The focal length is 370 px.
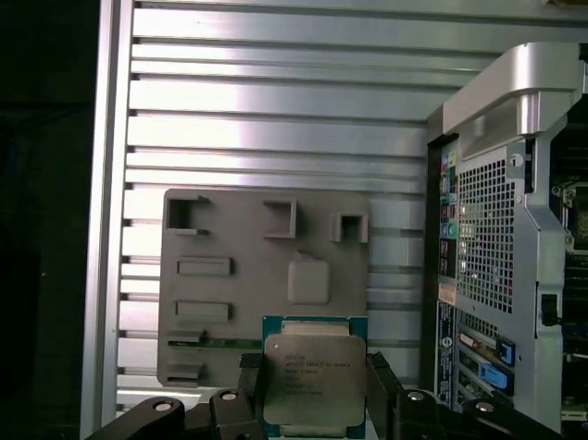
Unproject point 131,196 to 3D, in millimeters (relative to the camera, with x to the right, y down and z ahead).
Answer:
(-175, -26, 394)

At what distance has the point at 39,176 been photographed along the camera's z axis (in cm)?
122.5

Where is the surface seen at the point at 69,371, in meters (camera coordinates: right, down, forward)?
(-0.747, 0.505, 1.203)

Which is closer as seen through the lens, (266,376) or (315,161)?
(266,376)

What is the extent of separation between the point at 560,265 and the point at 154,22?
437mm

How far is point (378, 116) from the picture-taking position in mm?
399

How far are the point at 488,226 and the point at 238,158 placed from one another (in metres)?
0.25

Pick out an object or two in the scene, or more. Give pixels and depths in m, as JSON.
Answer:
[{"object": "cpu", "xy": [314, 379], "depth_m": 0.150}]

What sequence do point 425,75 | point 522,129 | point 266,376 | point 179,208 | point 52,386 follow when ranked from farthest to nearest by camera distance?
point 52,386 > point 425,75 > point 179,208 > point 522,129 > point 266,376

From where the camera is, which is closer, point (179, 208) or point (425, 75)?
point (179, 208)

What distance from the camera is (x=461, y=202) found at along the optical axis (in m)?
0.33

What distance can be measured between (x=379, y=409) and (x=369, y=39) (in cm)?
38.4

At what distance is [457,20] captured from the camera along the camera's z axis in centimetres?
40.3

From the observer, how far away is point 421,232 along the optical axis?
1.300 feet

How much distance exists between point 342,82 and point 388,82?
0.05 m

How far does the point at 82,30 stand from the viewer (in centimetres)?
123.2

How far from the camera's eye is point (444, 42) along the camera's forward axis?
15.80 inches

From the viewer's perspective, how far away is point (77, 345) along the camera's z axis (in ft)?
3.95
